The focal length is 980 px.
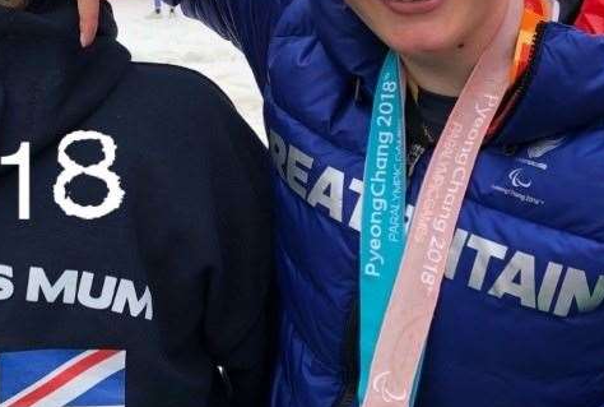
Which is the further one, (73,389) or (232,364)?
(232,364)

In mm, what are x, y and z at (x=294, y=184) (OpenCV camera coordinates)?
(-11, -28, 1433)

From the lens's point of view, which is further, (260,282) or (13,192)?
(260,282)

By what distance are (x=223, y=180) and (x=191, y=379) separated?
0.27m

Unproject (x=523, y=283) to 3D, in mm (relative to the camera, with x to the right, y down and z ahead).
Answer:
(277, 100, 1256)

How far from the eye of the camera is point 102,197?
1.18 meters

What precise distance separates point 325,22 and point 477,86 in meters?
0.26

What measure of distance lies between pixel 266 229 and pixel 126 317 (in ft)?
0.92

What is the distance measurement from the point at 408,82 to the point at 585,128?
278 millimetres

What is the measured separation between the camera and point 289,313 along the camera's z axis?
148 centimetres

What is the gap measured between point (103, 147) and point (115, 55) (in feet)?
0.40

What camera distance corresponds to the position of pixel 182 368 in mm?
1307

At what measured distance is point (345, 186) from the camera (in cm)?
136

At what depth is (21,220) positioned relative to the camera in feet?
3.82

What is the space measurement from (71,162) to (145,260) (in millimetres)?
155

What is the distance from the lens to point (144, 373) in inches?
48.8

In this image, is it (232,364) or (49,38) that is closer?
(49,38)

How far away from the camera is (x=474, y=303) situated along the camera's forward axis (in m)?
1.30

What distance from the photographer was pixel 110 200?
118 centimetres

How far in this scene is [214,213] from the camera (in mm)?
1275

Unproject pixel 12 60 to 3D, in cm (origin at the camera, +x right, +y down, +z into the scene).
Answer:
(-35, -17, 116)
